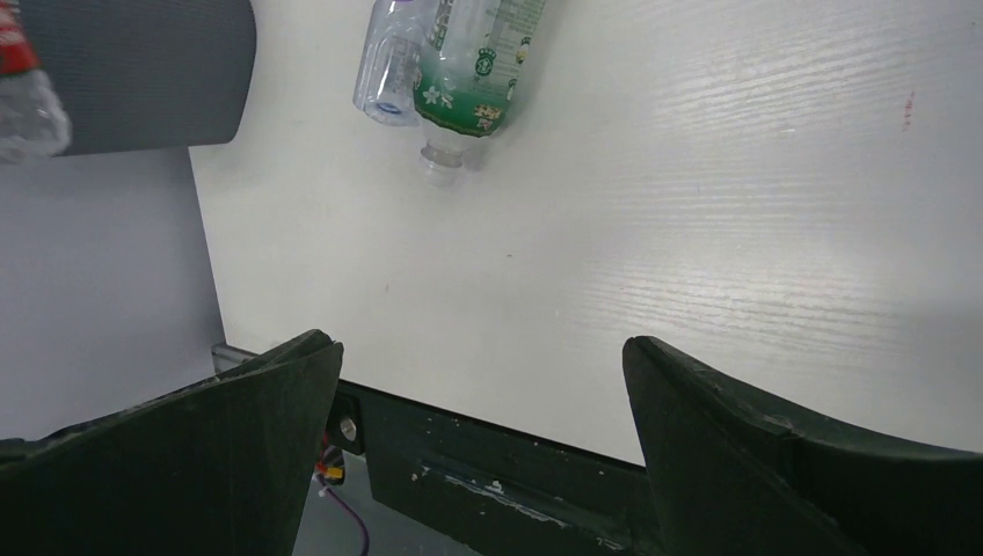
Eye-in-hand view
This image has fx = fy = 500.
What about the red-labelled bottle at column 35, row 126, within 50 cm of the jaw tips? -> Yep
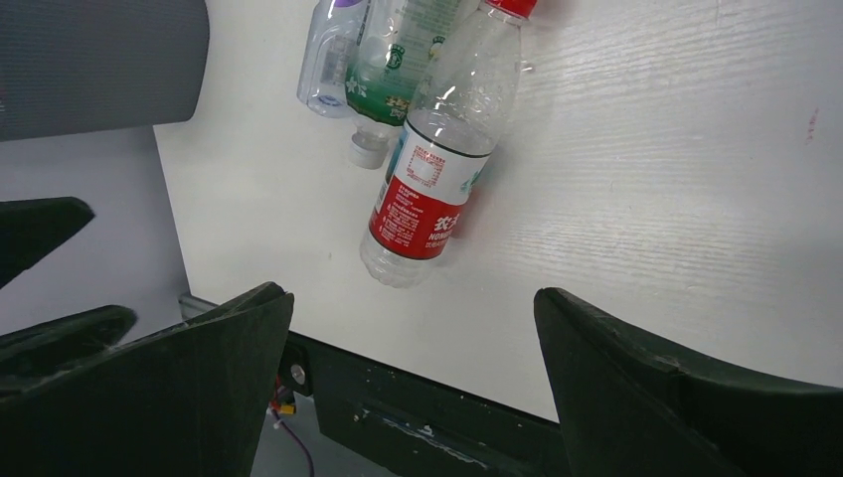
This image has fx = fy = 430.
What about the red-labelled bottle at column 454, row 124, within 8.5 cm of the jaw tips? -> Nope
